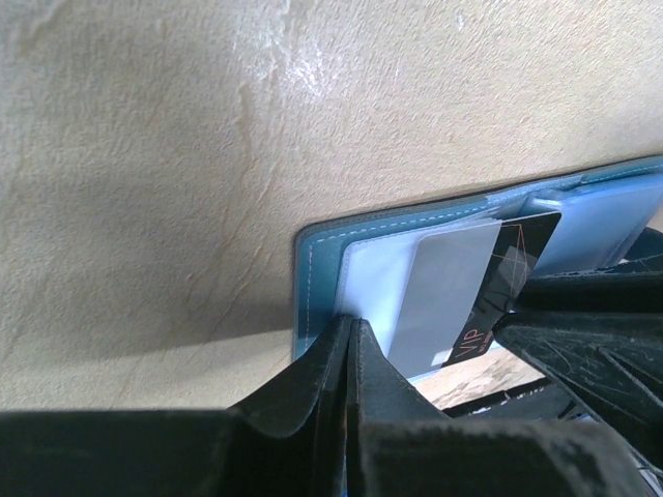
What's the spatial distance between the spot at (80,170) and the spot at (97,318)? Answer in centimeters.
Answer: ~4.2 centimeters
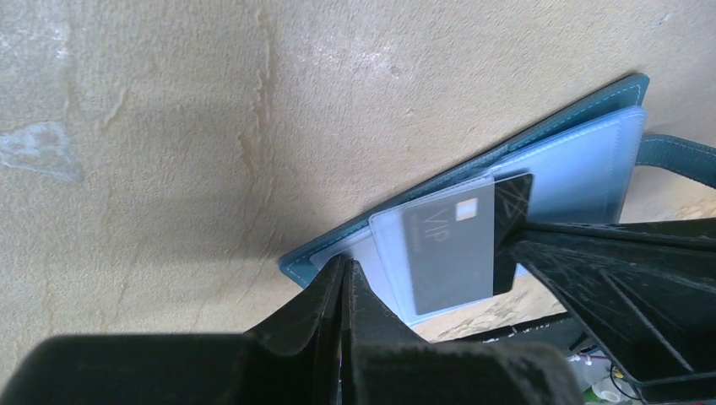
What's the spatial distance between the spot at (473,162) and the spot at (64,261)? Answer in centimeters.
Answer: ~14.1 centimeters
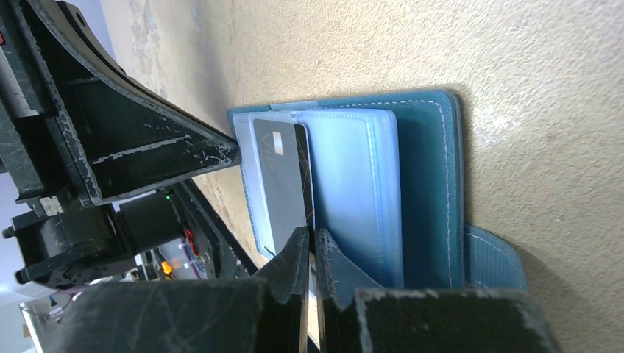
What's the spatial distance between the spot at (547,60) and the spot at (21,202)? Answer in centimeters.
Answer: ~20.0 centimeters
